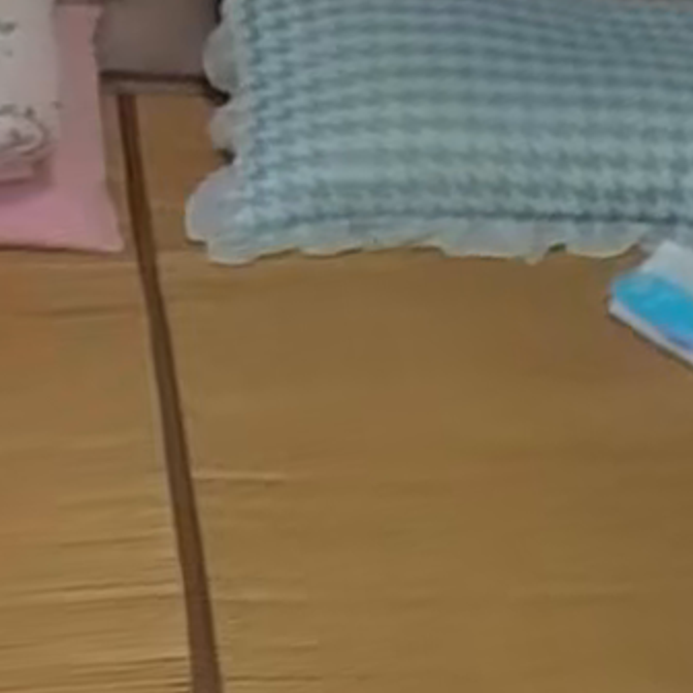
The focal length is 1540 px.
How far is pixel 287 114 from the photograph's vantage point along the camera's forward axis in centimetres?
185.2

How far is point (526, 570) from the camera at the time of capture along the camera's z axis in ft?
5.012

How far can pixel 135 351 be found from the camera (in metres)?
1.581

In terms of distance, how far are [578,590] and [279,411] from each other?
0.375 meters

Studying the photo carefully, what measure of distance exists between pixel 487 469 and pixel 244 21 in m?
0.673

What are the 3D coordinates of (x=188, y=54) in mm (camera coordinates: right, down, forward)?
(-211, -389, 2042)

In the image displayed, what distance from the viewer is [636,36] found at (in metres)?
1.959

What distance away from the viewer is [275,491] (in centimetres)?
158.9

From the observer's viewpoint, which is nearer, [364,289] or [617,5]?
[364,289]

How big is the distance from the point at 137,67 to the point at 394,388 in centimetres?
64.2

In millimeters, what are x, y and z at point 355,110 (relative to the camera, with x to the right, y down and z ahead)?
(10, -283, 1847)

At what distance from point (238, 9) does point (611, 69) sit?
47.4 cm

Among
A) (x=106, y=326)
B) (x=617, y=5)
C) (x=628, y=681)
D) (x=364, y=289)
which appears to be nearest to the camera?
(x=628, y=681)

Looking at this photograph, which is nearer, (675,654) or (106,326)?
(675,654)

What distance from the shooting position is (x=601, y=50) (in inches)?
75.99

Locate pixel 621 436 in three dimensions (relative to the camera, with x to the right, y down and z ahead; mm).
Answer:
(295, 97, 1678)

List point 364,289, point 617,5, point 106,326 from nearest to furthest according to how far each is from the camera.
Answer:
point 106,326
point 364,289
point 617,5

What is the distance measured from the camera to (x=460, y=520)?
5.204ft

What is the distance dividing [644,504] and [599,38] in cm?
64.6

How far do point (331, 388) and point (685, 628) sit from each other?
46.3 centimetres

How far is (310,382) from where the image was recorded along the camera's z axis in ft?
5.594

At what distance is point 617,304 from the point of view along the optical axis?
1.764 meters
